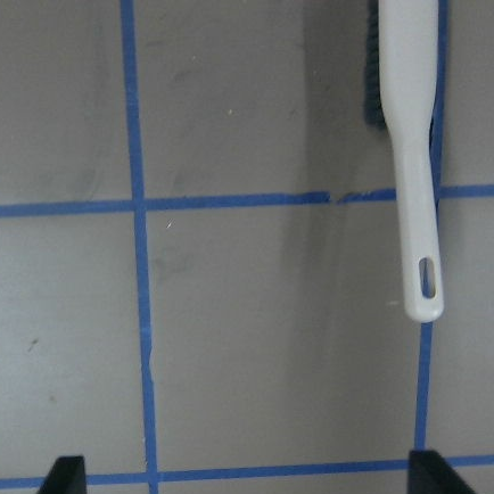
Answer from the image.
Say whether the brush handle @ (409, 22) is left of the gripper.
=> No.
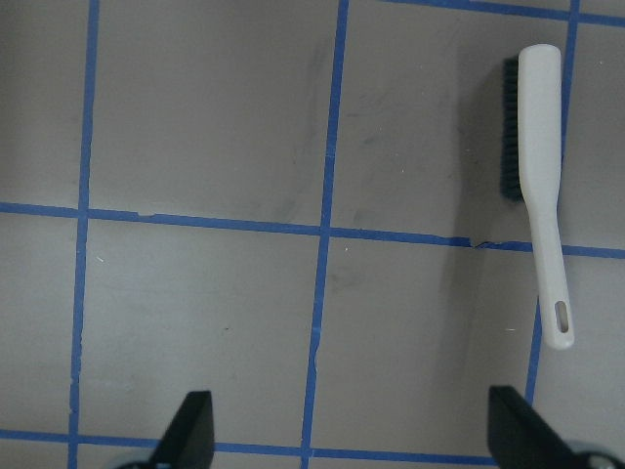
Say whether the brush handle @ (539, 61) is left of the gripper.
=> No.
